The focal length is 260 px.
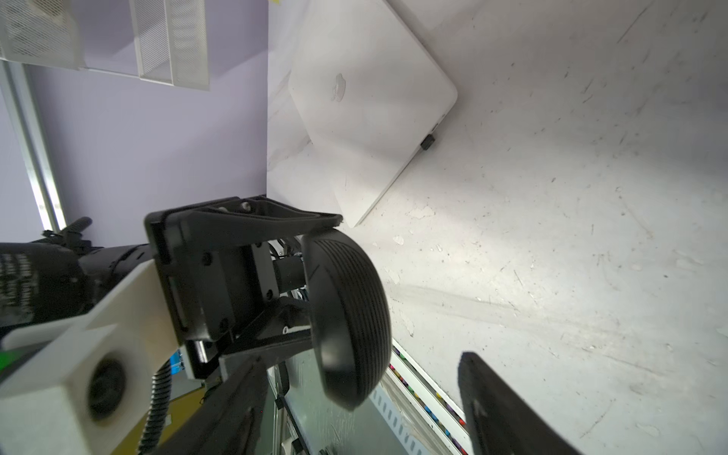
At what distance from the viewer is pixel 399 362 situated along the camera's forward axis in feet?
1.130

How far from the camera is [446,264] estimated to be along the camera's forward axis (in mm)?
264

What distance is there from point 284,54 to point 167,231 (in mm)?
486

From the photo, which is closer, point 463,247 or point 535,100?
point 535,100

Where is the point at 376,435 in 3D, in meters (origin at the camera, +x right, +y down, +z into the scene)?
(0.027, 0.313, 0.402)

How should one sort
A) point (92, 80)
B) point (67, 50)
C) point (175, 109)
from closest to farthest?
point (67, 50)
point (92, 80)
point (175, 109)

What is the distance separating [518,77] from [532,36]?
2.5 cm

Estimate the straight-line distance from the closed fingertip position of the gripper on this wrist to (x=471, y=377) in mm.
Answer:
38

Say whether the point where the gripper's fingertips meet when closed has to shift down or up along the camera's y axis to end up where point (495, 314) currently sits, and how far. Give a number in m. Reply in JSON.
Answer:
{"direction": "down", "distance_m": 0.027}

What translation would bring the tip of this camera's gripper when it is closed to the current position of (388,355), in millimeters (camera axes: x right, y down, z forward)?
(11, 1, 11)

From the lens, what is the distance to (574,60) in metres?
0.169

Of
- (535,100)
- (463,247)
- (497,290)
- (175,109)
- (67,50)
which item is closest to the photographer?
(535,100)

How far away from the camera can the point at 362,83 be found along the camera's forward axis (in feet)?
1.041

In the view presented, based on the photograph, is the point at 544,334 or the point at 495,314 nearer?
the point at 544,334

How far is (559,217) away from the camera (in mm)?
185

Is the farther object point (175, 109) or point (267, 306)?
point (175, 109)

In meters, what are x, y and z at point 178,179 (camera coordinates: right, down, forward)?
(-0.421, -0.092, 0.592)

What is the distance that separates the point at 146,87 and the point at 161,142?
100 mm

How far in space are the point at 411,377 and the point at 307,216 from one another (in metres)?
0.275

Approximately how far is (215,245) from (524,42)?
0.248m

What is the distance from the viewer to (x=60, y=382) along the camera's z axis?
7.2 cm

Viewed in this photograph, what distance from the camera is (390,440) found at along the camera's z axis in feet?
1.230

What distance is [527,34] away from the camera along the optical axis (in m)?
0.187

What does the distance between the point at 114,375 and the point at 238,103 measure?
635 millimetres

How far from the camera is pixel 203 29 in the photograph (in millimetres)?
435

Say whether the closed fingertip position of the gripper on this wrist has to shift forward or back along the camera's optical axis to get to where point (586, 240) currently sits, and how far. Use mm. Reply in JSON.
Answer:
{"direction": "forward", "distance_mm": 79}

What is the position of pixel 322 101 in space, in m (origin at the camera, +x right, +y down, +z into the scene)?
(-0.057, -0.173, 0.393)
